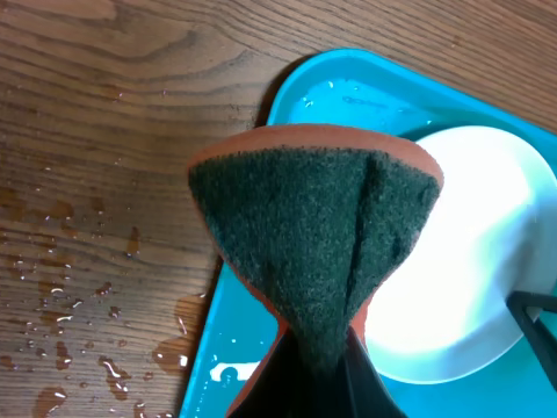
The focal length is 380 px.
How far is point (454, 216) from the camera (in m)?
0.27
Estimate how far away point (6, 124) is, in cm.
18.7
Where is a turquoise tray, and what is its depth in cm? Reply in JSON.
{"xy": [348, 88], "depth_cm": 22.9}
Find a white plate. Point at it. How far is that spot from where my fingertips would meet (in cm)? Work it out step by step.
Where the fingertips would meet: pixel (314, 343), depth: about 9.5 cm
White plate: pixel (441, 326), depth: about 29.3 cm
Forward = object depth - fingertip depth = 29.3 - 9.5 = 19.8 cm
Right of the fingertips: about 9.7 cm
Down from the fingertips: about 5.7 cm
Distance = sqrt(forward^2 + right^2 + down^2) = sqrt(19.8^2 + 9.7^2 + 5.7^2) = 22.8 cm
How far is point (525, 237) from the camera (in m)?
0.29
